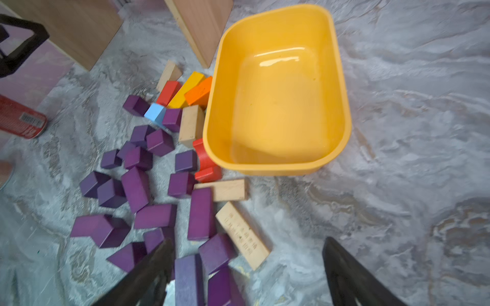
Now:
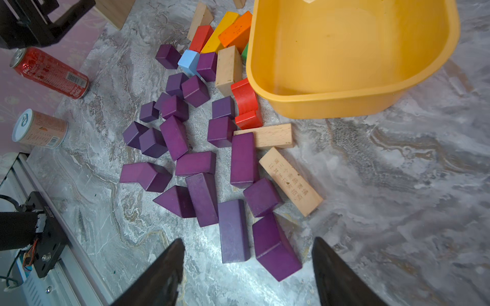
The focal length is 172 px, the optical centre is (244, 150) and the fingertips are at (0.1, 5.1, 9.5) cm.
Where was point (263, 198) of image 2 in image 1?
[217, 254]
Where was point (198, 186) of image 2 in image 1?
[156, 242]
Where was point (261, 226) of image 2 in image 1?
[215, 282]
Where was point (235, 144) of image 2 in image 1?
[194, 199]
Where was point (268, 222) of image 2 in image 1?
[222, 278]
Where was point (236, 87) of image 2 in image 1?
[197, 143]
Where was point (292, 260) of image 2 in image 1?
out of view
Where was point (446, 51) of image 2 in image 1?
[343, 143]
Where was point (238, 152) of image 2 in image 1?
[197, 207]
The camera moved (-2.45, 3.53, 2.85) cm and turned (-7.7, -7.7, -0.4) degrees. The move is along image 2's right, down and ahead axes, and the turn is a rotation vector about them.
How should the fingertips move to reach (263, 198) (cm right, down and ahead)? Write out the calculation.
In image 1: (217, 254)
Lens distortion: small, but non-square pixels can throw off triangulation
Depth: about 17.9 cm
Right of the camera: about 2.0 cm
Down from the camera: about 4.6 cm
From the fingertips = (right, down, depth) - fingertips = (2.0, 4.6, 17.9) - (0.1, 5.1, 9.5) = (1.9, -0.5, 8.4) cm
Would the fingertips close on that exact spot? no
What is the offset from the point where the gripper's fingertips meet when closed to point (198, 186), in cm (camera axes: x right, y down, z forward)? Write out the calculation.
In image 1: (156, 242)
Lens distortion: small, but non-square pixels can throw off triangulation
Depth: about 22.1 cm
Right of the camera: about -5.9 cm
Down from the camera: about 4.3 cm
From the fingertips = (right, down, depth) - fingertips = (-5.9, 4.3, 22.1) - (0.1, 5.1, 9.5) = (-6.0, -0.8, 12.6) cm
Would the fingertips close on that exact spot? no
